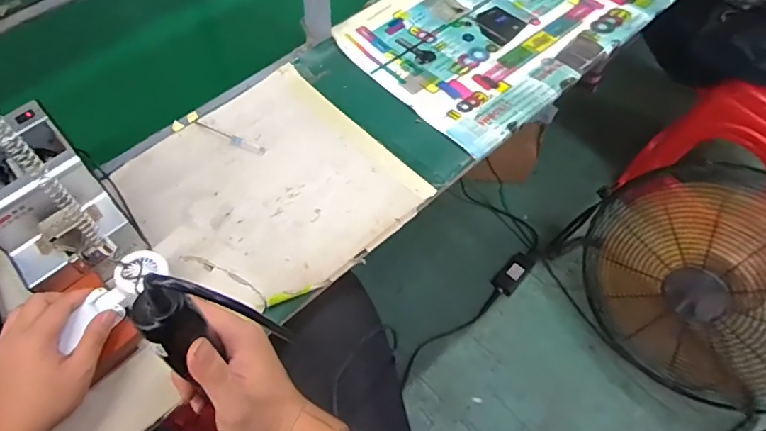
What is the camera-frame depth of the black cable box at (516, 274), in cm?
137.3
